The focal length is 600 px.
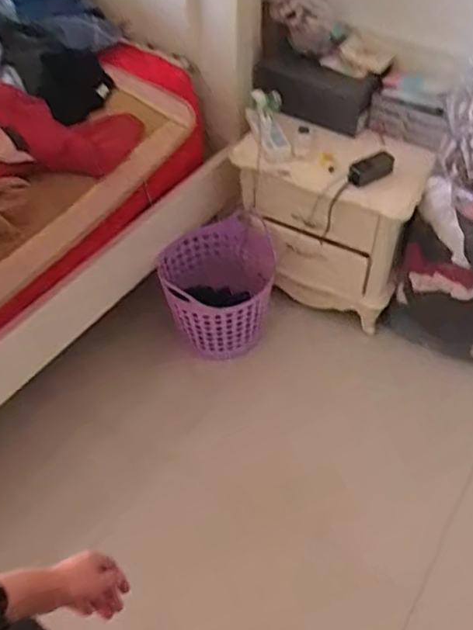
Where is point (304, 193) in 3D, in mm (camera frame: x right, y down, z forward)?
(202, -343, 1788)

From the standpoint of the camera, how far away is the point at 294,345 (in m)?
2.019

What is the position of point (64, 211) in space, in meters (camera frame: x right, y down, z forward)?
(-0.387, -0.226, 1.457)

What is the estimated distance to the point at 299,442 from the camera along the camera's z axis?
1.989 meters

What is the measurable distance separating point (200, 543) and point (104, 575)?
1368mm

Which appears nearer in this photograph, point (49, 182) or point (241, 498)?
point (49, 182)

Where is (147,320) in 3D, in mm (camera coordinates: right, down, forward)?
(-268, 25, 1892)

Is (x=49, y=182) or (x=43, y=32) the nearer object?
(x=49, y=182)

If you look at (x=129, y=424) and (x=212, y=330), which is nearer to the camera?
(x=212, y=330)

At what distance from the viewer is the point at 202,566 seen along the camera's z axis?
6.400 ft

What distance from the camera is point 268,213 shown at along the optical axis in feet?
6.111

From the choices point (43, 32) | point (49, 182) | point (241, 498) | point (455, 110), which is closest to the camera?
point (49, 182)

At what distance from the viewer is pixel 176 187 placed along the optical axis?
191.3 cm

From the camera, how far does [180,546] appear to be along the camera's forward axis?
1985mm

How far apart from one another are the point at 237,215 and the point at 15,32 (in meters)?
0.721

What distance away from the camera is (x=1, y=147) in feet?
4.761

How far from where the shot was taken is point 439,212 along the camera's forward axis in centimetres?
170.6

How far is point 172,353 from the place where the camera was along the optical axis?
1972mm

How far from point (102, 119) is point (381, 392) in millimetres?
1144

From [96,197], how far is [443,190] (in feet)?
3.005

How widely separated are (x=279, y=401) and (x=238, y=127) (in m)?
1.023

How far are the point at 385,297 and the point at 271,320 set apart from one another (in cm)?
38.5

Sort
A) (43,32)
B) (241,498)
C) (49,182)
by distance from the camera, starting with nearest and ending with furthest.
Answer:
(49,182)
(43,32)
(241,498)
